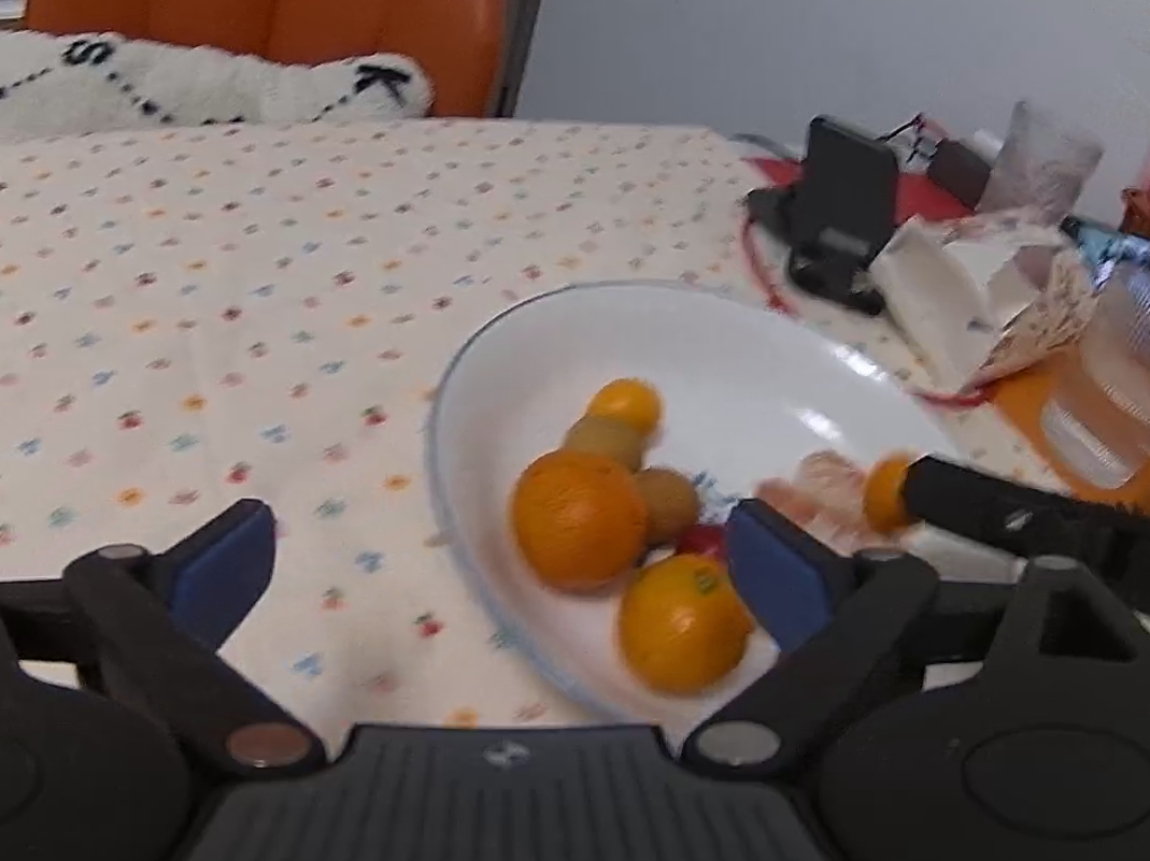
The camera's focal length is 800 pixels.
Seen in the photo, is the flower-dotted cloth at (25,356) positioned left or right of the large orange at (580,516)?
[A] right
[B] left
[B] left

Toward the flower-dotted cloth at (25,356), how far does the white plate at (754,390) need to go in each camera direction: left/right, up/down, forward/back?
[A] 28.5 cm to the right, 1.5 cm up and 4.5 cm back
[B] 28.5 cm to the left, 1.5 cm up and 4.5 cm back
[B] 28.5 cm to the left, 1.5 cm up and 4.5 cm back

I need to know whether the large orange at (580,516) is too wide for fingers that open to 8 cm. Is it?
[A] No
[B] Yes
[A] No

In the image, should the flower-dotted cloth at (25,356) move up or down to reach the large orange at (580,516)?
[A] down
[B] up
[A] down

